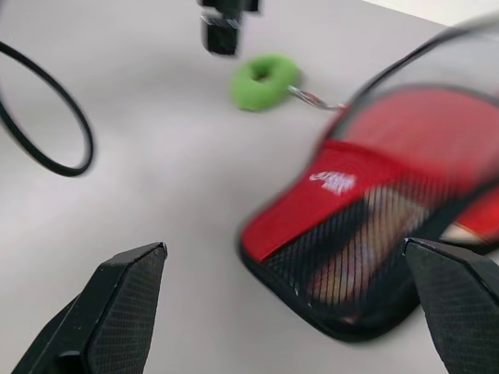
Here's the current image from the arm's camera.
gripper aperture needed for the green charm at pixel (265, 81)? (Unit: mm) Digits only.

75

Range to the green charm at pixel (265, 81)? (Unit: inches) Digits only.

13.9

